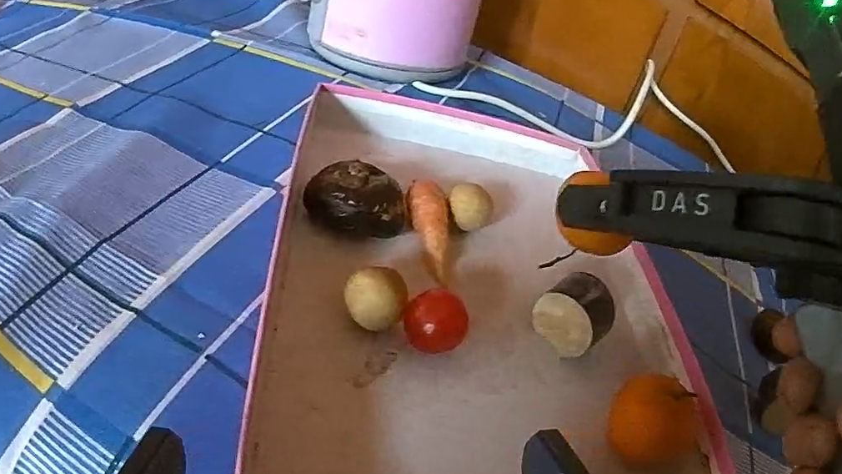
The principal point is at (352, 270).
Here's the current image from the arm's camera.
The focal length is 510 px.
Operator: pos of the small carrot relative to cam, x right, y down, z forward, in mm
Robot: [38, -42, 250]
